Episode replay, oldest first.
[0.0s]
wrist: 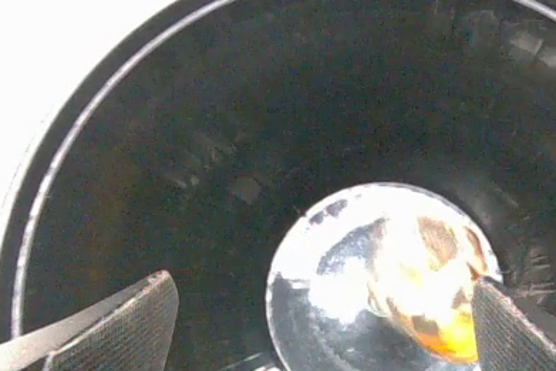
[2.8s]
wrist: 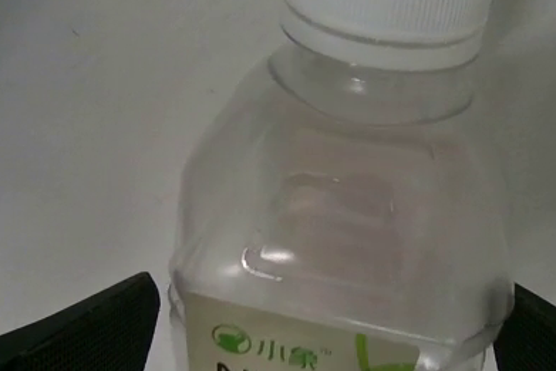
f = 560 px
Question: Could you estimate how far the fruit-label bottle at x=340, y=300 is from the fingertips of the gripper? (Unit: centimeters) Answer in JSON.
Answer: {"value_cm": 3.4}

